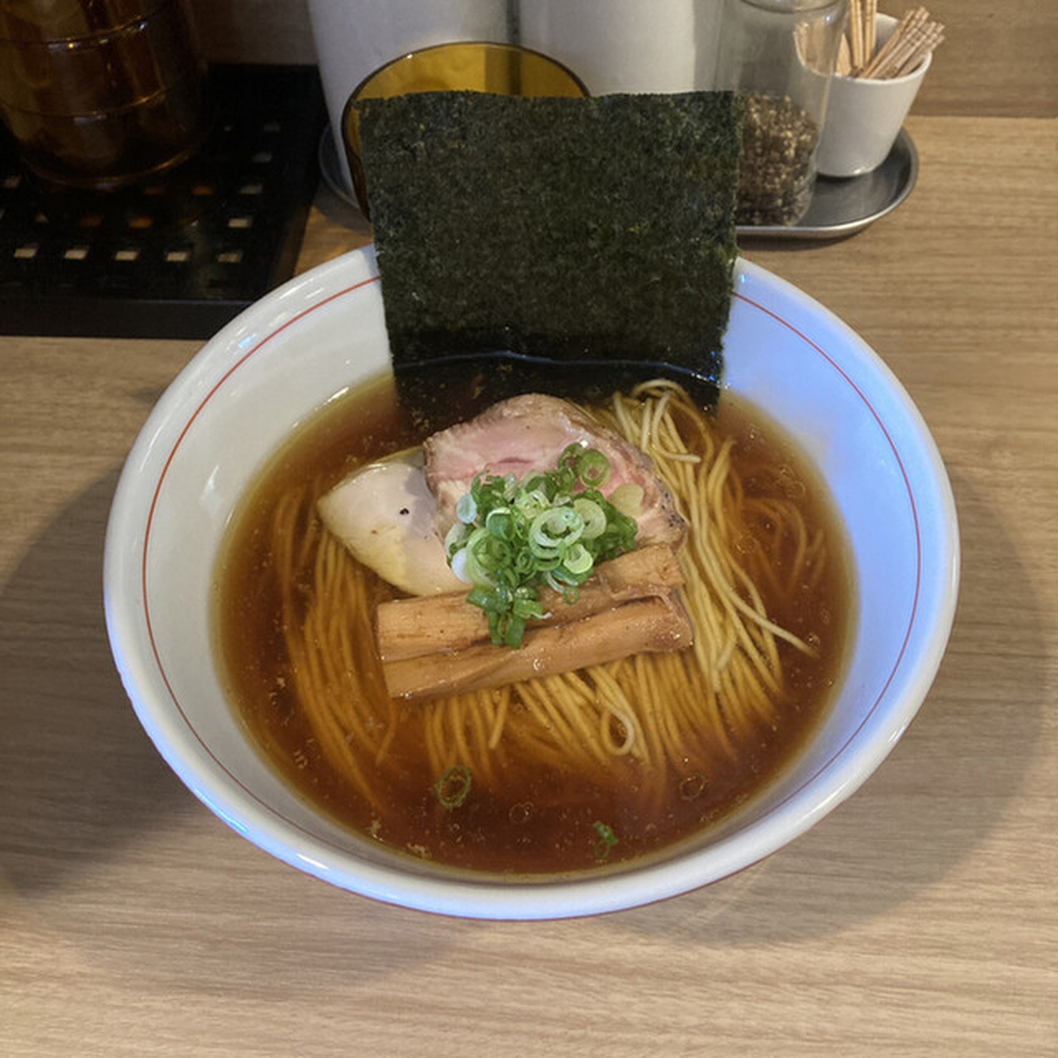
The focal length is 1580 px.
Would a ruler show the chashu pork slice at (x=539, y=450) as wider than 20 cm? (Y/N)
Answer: N
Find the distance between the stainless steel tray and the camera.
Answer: 51.1 cm
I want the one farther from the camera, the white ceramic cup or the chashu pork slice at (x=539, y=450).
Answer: The white ceramic cup
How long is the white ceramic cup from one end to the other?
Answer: 5.5 cm
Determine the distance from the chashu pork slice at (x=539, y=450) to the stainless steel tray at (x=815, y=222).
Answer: 13.9 cm
